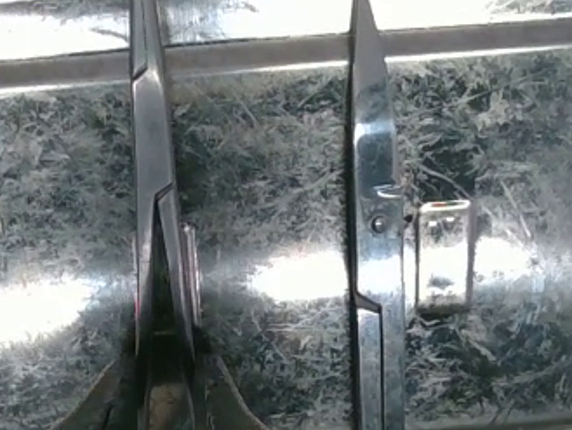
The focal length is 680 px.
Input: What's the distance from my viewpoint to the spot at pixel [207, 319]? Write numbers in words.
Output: One hundred forty-eight millimetres
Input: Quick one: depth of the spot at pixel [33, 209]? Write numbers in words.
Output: One hundred thirty-seven millimetres
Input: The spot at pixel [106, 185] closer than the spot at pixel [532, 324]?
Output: Yep
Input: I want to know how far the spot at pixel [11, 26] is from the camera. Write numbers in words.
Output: One hundred twenty-eight millimetres
